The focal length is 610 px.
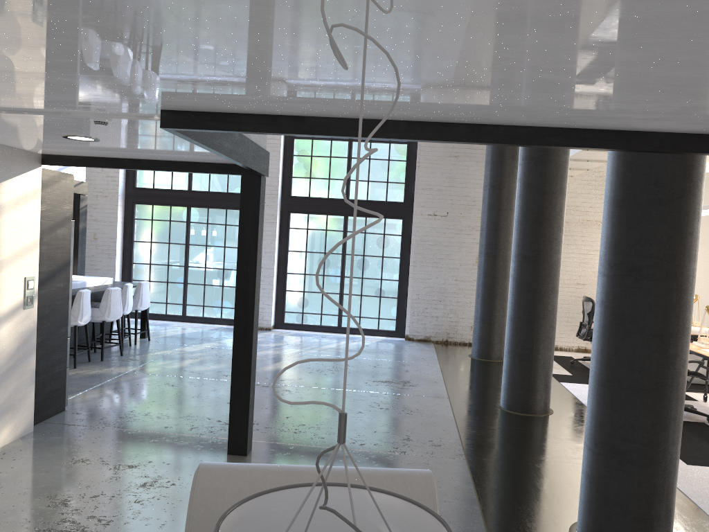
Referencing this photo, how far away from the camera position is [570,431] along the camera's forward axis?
237 inches

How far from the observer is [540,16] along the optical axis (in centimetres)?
145

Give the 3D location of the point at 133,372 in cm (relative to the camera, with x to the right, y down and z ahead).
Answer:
(-266, 117, 740)

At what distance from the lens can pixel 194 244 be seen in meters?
11.7

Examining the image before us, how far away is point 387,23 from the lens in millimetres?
1547

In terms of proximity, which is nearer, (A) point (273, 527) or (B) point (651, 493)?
(A) point (273, 527)

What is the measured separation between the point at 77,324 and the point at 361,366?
371 centimetres

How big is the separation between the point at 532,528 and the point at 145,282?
7.04 metres

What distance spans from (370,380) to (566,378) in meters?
2.89

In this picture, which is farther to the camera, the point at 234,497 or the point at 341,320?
the point at 341,320

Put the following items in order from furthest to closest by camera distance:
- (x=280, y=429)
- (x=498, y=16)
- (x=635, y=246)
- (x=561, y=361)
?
(x=561, y=361)
(x=280, y=429)
(x=635, y=246)
(x=498, y=16)

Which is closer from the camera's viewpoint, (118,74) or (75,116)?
(118,74)

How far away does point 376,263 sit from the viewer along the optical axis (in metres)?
11.5

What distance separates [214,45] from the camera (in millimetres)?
1815

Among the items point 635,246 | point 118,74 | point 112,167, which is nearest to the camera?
point 118,74

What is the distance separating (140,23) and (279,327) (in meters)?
10.1

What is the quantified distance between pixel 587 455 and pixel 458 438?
2000mm

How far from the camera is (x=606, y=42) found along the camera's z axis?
5.22 feet

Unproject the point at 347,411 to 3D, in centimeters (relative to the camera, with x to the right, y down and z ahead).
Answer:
(-7, 139, 628)

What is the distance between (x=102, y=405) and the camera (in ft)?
19.5

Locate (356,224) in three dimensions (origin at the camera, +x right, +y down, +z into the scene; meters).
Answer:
(0.05, -0.95, 11.45)

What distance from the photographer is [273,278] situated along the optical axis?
445 inches

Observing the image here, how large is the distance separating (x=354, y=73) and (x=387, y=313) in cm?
958
